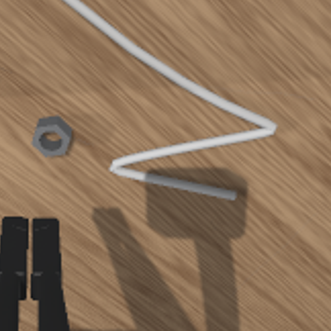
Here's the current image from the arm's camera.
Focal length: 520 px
- Tell me by how much point (205, 229) is farther from the camera than point (248, 11). Tell me briefly.
- The extra depth of point (205, 229) over point (248, 11) is 6.5 cm.
- How far is the nut at (56, 127) from me, looking through this camera? Tell me briefly.
- Relative to the camera, the nut at (56, 127) sits at a depth of 22.6 cm.
- Work out which of point (260, 221) and point (156, 80) is closer to the camera. Tell me briefly.
- Comparing point (260, 221) with point (156, 80), the nearer to the camera is point (156, 80).
- how far apart the nut at (56, 127) and point (248, 11)
Tell me briefly.
- The direct distance between the nut at (56, 127) and point (248, 11) works out to 9.2 cm.
- Point (205, 229) and point (260, 221): distance? Tell me briefly.
- Point (260, 221) lies at a distance from point (205, 229) of about 2.6 cm.
